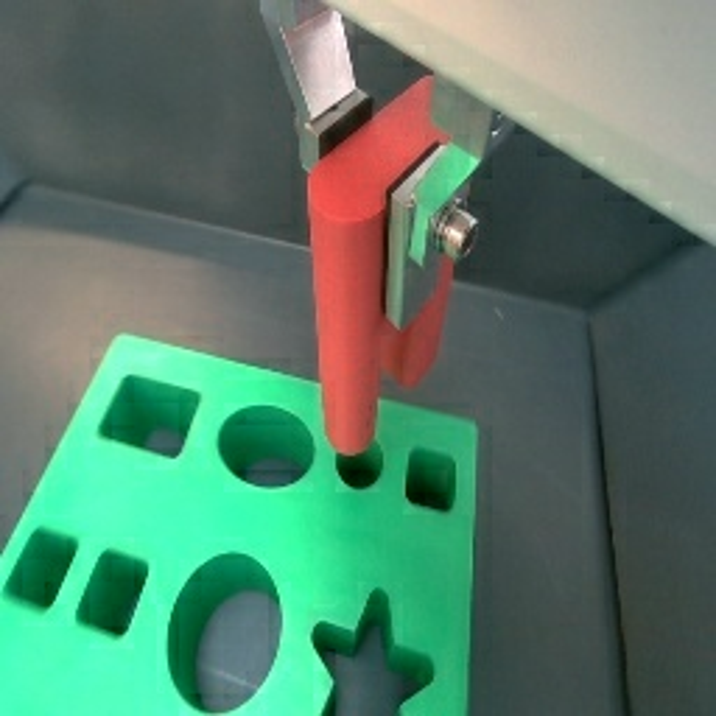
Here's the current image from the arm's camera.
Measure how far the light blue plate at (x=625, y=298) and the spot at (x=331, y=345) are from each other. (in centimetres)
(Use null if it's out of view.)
null
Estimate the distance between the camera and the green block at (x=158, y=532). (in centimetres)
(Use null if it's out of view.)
22.3
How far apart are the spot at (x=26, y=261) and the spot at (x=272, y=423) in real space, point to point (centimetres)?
28.0
